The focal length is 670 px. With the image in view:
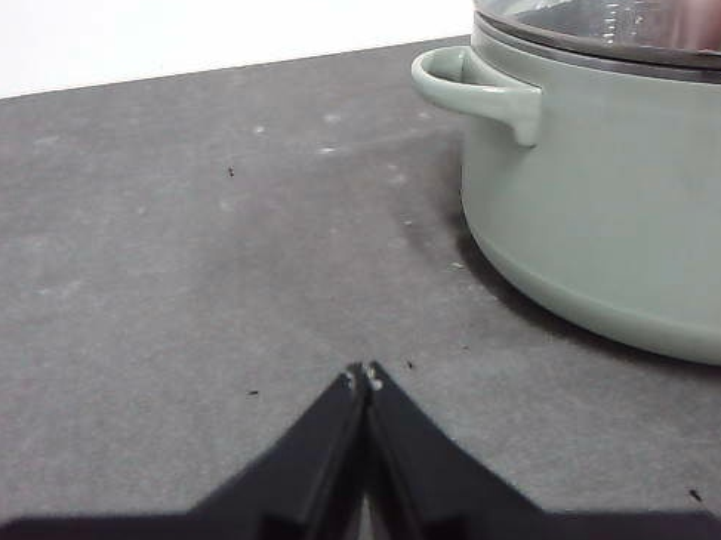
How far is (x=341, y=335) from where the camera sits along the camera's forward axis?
34.0 centimetres

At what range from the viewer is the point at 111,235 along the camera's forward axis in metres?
0.440

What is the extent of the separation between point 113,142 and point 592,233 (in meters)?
0.444

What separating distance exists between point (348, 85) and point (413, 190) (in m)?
0.243

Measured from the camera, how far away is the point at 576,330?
12.80 inches

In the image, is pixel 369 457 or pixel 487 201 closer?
pixel 369 457

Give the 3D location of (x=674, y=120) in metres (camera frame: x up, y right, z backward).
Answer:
(0.052, 0.108, -0.231)

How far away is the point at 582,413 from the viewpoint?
282mm

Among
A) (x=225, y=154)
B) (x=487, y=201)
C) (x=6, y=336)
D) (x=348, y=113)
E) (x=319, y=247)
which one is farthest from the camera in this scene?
(x=348, y=113)

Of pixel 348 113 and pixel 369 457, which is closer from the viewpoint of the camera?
pixel 369 457

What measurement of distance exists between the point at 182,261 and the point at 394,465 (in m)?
0.339

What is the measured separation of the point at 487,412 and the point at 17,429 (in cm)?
20.7

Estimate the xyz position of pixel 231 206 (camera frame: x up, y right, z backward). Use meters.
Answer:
(0.044, -0.089, -0.463)

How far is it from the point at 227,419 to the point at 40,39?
566mm

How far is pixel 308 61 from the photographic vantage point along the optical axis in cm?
74.6

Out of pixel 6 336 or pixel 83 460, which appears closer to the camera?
pixel 83 460

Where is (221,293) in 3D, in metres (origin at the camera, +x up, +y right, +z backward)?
(-0.013, -0.078, -0.377)

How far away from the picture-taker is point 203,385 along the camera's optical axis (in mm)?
316

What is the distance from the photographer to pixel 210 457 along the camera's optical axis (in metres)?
0.281

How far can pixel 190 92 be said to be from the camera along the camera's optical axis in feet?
2.242

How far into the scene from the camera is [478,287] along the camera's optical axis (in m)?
0.362

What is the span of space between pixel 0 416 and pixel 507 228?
24.7cm

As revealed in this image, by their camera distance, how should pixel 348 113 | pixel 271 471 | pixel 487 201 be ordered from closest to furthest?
1. pixel 271 471
2. pixel 487 201
3. pixel 348 113
